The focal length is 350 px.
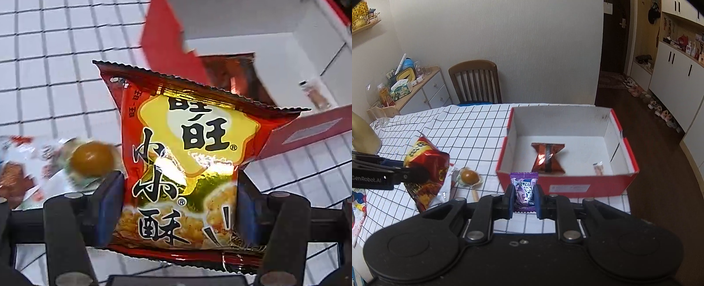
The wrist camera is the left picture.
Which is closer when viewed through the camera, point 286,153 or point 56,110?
point 56,110

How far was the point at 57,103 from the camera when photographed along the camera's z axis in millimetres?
393

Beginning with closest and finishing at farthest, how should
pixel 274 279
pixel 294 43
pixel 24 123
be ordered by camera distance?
pixel 274 279, pixel 24 123, pixel 294 43

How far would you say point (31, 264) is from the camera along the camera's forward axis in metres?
0.300

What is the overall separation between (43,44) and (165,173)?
365 millimetres

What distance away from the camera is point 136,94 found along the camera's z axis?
156mm

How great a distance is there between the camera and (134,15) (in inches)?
19.50

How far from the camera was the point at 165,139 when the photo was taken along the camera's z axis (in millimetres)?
144

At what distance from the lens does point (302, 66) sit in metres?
0.527

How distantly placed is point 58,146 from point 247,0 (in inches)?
12.77

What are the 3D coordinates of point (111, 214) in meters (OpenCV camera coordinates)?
(-0.022, 0.025, 0.119)

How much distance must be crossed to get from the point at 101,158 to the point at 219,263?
231 mm

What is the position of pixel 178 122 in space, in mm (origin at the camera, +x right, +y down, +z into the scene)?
(1, -9, 147)

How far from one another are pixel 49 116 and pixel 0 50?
12.5 centimetres

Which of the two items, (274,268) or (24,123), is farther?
(24,123)

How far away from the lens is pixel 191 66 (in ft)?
1.113

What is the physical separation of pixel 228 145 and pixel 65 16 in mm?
411

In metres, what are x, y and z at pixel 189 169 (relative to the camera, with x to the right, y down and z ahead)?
(0.005, 0.011, 0.138)

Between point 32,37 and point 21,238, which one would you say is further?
point 32,37

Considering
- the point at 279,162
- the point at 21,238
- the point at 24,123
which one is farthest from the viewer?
the point at 279,162

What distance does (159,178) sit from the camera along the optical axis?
5.48 inches

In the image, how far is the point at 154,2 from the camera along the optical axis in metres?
0.390
